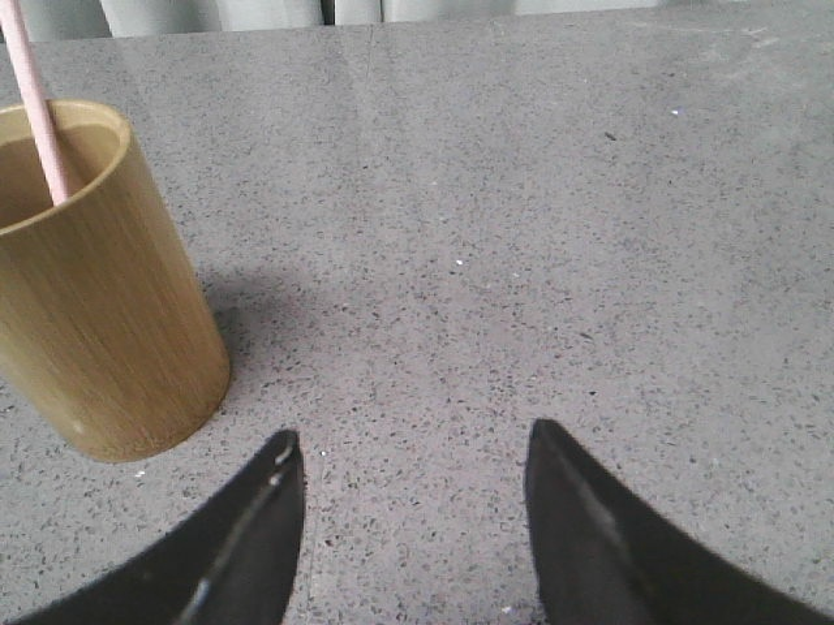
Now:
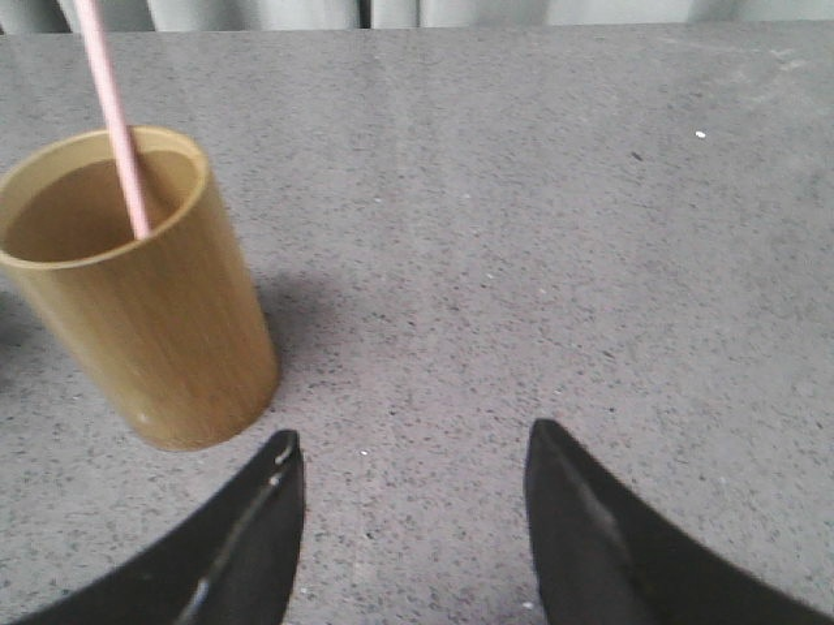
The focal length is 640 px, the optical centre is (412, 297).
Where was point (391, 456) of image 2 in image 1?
[353, 455]
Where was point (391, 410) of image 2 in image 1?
[354, 406]
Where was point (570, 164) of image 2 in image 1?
[540, 147]
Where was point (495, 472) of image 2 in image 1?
[468, 465]
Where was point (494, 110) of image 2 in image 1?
[461, 98]
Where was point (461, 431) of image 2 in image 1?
[430, 424]
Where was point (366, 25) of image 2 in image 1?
[329, 22]
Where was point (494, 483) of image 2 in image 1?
[466, 478]
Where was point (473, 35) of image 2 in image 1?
[438, 28]
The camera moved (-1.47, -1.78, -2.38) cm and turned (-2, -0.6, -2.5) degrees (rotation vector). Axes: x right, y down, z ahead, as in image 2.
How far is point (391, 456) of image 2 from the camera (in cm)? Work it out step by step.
Match in image 1: (353, 455)
Lens distortion: small
With the camera's turn undone = (353, 455) rotated by (2, 0.6, 2.5) degrees = (354, 429)
Parallax in x = 354 - 391 = -37 px
Pixels from centre = 354 - 412 = -58 px
Depth = (focal length · move right - pixels from centre · move ahead) / parallax = (640 · (-1.47) - (-58) · (-2.38)) / (-37) = (-940.8 - 138.04) / (-37) = -1078.84 / (-37) = 29.2 cm
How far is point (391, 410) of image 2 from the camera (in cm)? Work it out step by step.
Match in image 1: (354, 406)
Lens distortion: small
With the camera's turn undone = (354, 406) rotated by (2, 0.6, 2.5) degrees = (357, 381)
Parallax in x = 357 - 391 = -34 px
Pixels from centre = 357 - 412 = -55 px
Depth = (focal length · move right - pixels from centre · move ahead) / parallax = (640 · (-1.47) - (-55) · (-2.38)) / (-34) = (-940.8 - 130.9) / (-34) = -1071.7 / (-34) = 31.5 cm
